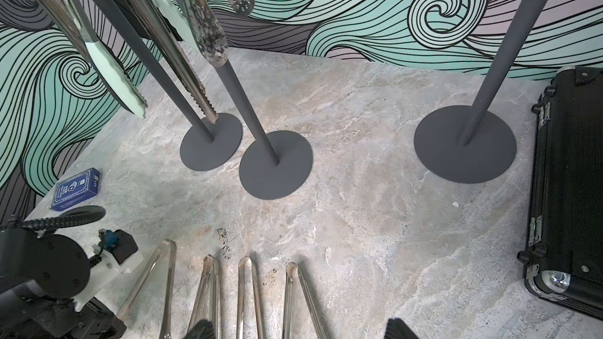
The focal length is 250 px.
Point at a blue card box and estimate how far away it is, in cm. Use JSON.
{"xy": [75, 188], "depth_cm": 53.5}
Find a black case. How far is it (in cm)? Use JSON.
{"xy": [590, 184], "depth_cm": 29.0}
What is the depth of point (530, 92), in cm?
42.7
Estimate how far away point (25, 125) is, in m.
0.558
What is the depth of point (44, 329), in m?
0.262
